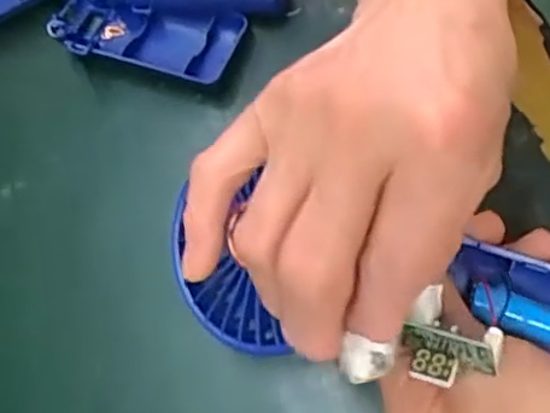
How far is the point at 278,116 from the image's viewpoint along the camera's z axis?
197 mm

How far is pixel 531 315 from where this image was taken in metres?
0.25

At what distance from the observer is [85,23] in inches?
14.63

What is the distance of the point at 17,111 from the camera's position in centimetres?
36.5

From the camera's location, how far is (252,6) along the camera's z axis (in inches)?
13.68

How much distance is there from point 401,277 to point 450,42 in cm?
6.7

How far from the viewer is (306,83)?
19.5 cm

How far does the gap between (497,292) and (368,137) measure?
107mm

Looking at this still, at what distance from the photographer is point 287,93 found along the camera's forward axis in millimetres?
197

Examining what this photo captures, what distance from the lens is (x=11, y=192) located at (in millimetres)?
350

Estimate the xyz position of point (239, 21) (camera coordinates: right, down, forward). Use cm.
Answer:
(-1.8, -9.4, 34.8)

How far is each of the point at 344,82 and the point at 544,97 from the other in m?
0.17

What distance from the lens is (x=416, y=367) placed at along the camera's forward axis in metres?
0.20

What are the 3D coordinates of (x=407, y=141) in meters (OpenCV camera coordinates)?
(0.034, -0.016, 0.172)

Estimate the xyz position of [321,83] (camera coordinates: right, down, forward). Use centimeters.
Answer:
(1.3, -3.5, 19.2)
